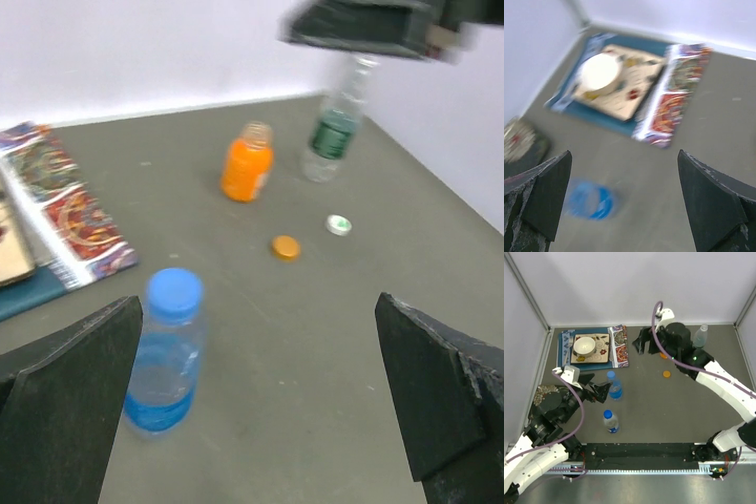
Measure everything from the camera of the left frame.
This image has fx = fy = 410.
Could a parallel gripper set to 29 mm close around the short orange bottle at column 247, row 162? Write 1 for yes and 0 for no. 0
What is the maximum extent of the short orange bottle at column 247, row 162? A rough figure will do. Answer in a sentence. The length of the short orange bottle at column 247, row 162 is about 120 mm.
